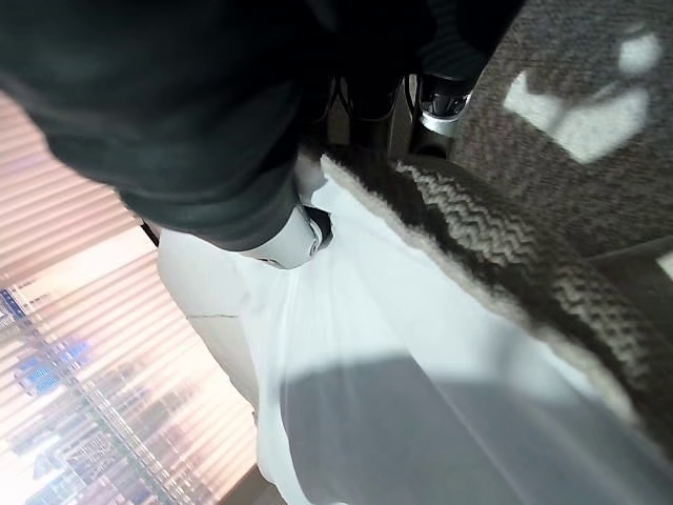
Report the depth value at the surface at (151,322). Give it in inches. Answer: The surface at (151,322) sits about 46.3 in away.
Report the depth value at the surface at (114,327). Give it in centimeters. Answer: Roughly 112.1 cm.
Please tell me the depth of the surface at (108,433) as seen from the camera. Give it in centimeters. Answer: The surface at (108,433) sits about 107.6 cm away.
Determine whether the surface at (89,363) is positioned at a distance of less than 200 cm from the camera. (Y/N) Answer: Y
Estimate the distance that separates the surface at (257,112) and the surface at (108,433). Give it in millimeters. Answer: Looks like 1340 mm.
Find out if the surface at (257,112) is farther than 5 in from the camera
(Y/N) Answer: N
